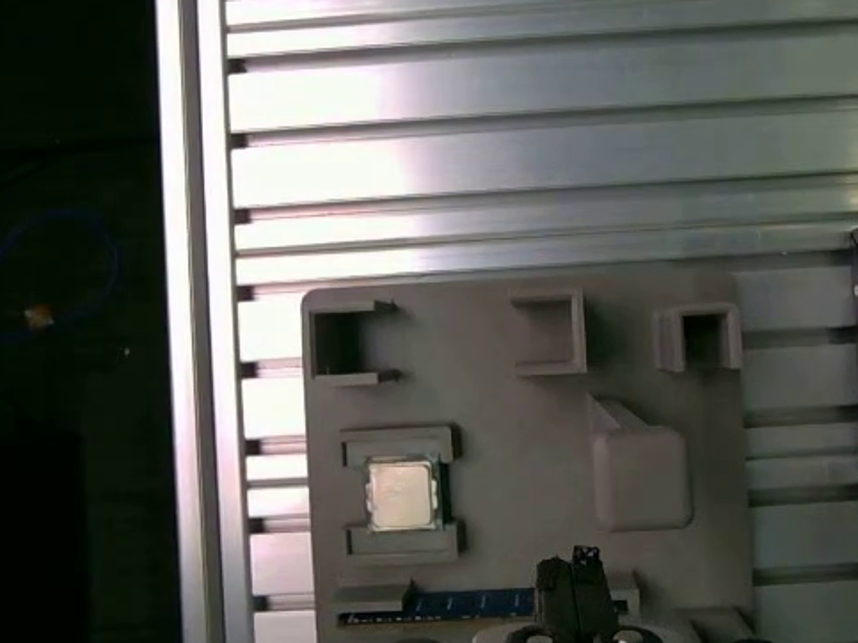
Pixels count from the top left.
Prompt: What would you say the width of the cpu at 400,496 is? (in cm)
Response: Probably around 3.4 cm.

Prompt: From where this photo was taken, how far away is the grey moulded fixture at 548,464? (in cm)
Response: 35.1 cm.

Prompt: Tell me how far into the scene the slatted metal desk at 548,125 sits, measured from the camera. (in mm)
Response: Approximately 364 mm.

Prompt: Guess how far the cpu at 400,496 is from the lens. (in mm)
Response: 339 mm.

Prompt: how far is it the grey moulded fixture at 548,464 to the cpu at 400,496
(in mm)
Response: My estimate is 74 mm.

